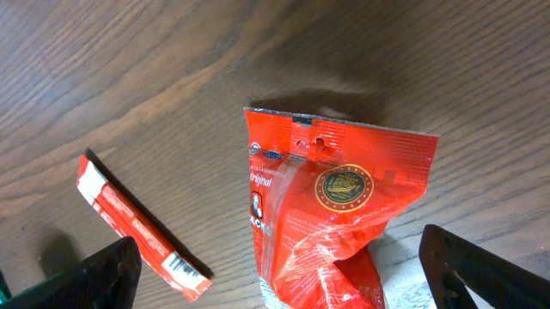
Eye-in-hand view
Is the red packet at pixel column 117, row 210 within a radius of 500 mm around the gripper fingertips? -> Yes
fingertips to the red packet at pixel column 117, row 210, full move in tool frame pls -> Left 132 mm, then down 70 mm, then forward 120 mm
